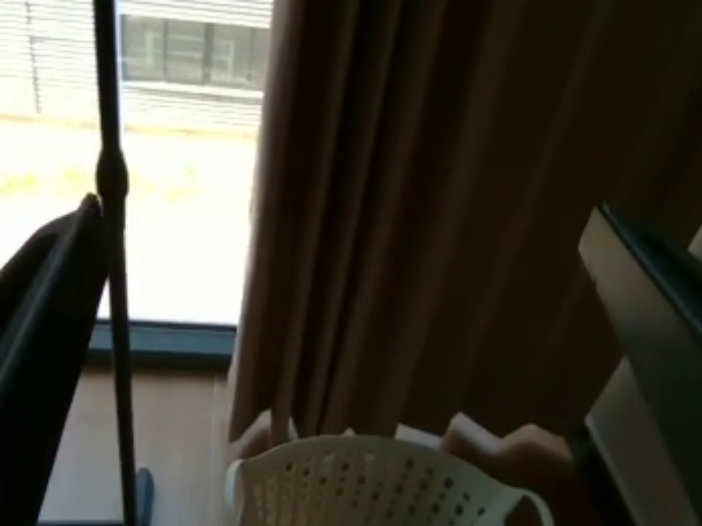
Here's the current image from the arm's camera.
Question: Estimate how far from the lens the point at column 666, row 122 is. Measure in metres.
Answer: 1.110 m.

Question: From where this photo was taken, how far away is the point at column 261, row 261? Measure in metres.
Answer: 1.100 m.

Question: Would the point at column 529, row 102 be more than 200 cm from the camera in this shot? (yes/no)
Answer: No.

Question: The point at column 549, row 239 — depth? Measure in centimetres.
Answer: 121.4 cm.

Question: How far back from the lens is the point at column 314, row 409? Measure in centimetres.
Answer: 132.6 cm.

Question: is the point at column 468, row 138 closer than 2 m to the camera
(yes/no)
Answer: Yes.

